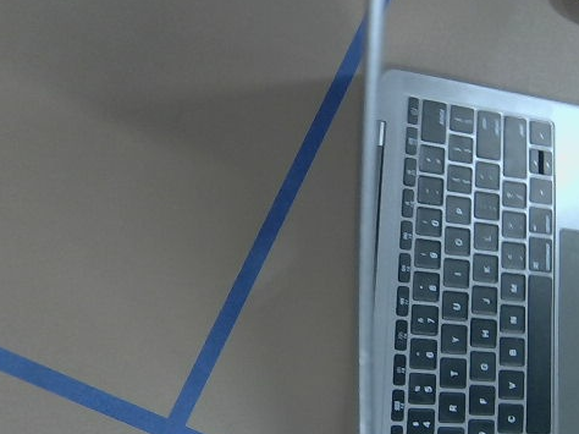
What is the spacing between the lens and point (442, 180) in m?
0.332

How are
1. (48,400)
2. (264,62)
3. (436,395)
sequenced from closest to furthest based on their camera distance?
(48,400) → (436,395) → (264,62)

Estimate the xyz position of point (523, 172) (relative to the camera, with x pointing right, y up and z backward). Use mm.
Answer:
(143, 27, -343)

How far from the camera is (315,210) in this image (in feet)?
1.067

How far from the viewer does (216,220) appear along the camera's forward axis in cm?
31.3

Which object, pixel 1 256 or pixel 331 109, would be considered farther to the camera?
pixel 331 109

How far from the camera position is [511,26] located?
1.211 feet

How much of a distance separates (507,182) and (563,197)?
4.0cm

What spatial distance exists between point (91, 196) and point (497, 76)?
0.844 feet

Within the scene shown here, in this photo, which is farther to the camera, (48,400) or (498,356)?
(498,356)

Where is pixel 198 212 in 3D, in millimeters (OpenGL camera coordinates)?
(-49, 3, -311)

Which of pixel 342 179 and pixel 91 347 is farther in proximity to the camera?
pixel 342 179

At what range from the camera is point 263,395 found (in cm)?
30.7

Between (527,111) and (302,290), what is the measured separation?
18.2 centimetres

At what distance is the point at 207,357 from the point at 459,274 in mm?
150

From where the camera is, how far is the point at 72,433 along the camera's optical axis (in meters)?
0.284

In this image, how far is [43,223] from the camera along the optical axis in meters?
0.293

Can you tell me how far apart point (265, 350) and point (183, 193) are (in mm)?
96

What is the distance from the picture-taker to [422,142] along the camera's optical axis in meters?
0.334

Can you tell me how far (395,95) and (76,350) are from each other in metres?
0.226

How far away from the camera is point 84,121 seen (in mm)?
304

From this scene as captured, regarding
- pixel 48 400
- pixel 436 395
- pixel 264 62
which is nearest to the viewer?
pixel 48 400

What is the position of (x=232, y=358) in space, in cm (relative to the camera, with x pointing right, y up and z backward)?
(-3.1, -7.6, -30.5)
